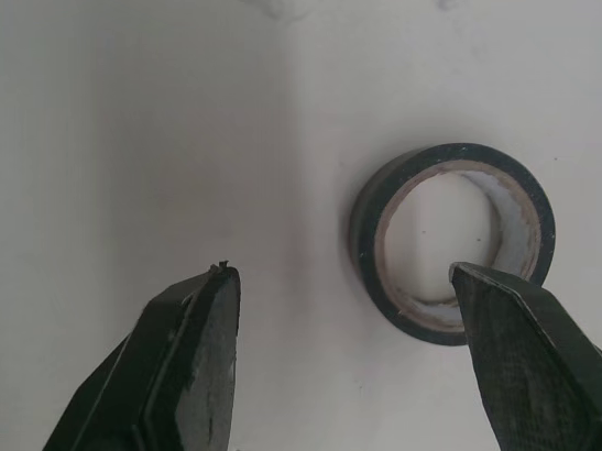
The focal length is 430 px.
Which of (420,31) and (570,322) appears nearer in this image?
(570,322)

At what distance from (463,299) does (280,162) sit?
2.32 inches

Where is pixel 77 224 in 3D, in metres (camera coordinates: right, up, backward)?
(-0.058, 0.000, -0.115)

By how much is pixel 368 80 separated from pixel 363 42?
1.0 centimetres

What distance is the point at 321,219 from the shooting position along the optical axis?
0.12 meters

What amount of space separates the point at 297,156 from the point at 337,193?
0.048 ft

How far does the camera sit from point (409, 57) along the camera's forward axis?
0.12 metres

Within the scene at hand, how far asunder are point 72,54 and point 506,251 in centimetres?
12.7

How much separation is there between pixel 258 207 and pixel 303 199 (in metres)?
0.01

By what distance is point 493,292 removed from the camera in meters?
0.08

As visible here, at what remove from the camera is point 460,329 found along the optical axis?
0.378 feet

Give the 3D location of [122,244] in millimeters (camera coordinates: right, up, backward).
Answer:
(-47, -5, -116)

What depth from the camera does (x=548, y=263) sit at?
0.12 m

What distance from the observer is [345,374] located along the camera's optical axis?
0.12m

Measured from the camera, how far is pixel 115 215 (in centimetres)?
11.5

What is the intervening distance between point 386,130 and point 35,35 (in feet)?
0.30

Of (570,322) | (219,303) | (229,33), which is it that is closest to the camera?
(570,322)

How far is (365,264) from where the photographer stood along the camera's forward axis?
0.11 m

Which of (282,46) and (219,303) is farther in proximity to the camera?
(282,46)

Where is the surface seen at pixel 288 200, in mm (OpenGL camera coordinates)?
(-3, 7, -118)

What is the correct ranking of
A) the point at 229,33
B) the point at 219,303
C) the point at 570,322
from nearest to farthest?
the point at 570,322 < the point at 219,303 < the point at 229,33

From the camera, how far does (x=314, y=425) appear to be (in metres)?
0.12
